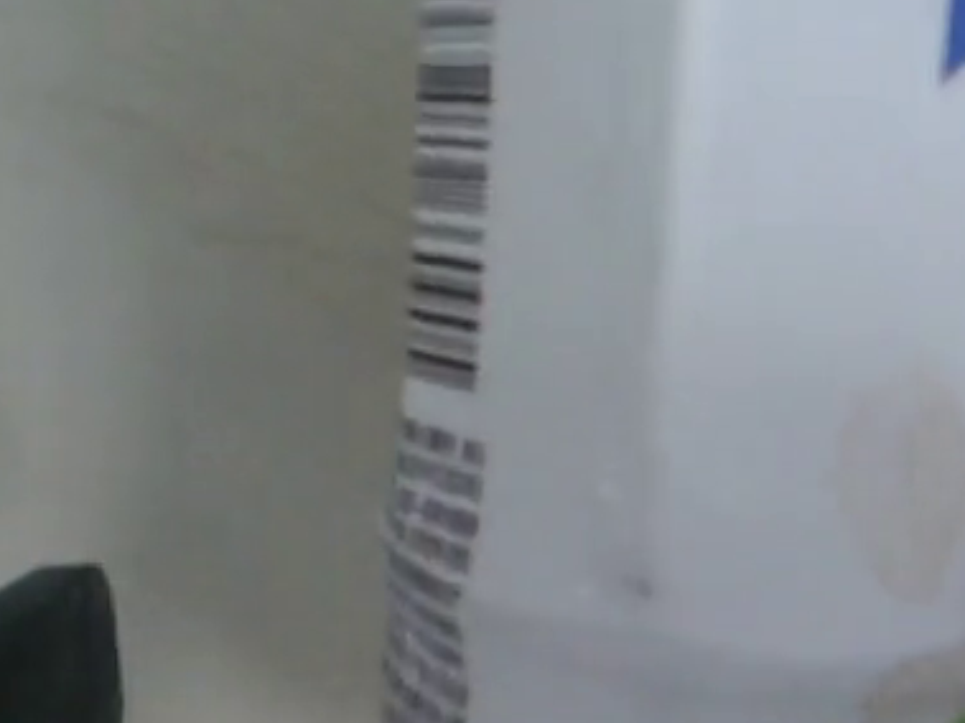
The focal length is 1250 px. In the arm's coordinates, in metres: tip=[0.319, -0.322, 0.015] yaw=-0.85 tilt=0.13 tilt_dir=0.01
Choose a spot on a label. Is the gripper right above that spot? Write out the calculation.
Label: pixel (747, 365)
Where the gripper would land: (606, 664)
Error right in the image ≈ 0.007 m
Error up in the image ≈ 0.038 m
Image right, in the arm's axes = (cos(yaw), sin(yaw)) = (cos(-0.85), sin(-0.85)) = (0.660, -0.751)
Image up, in the arm's axes = (-sin(yaw), cos(yaw)) = (0.751, 0.660)
Move = error right × image right + error up × image up = 0.007 × (0.660, -0.751) + 0.038 × (0.751, 0.660) = (0.033, 0.020) m
Goal = tip + move = (0.319, -0.322) + (0.033, 0.020) = (0.352, -0.302) m
Distance to move = √(0.033² + 0.020²) = 0.039 m
Lined up (within 0.02 m)? 0.039 ≥ 0.02, so no
